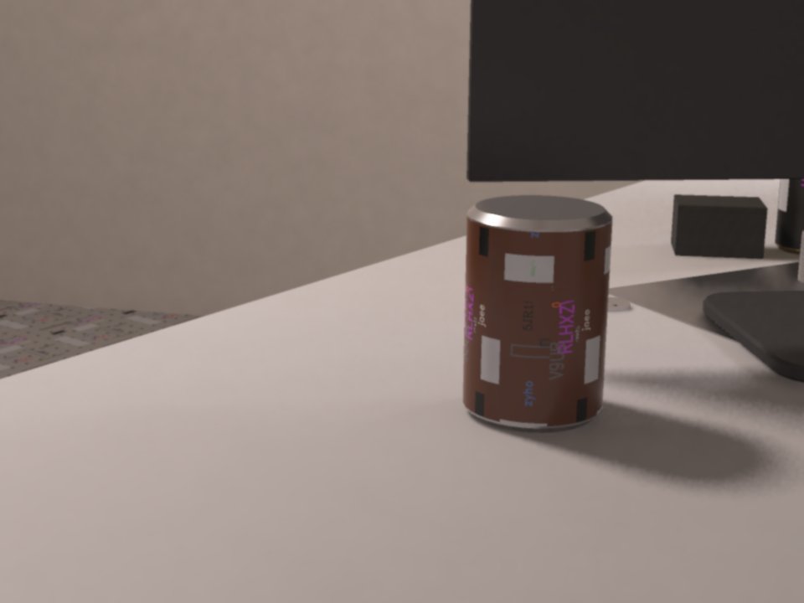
<question>Where along the depth axis is the can at (536, 311), counting from the camera?</question>
<answer>0.620 m</answer>
<question>Where along the depth axis is the box at (718, 226), counting from the camera?</question>
<answer>1.010 m</answer>
<question>Where along the depth axis is the spot at (716, 112), counting from the camera?</question>
<answer>0.746 m</answer>
<question>Where along the depth axis is the spot at (766, 327), counting from the camera?</question>
<answer>0.786 m</answer>
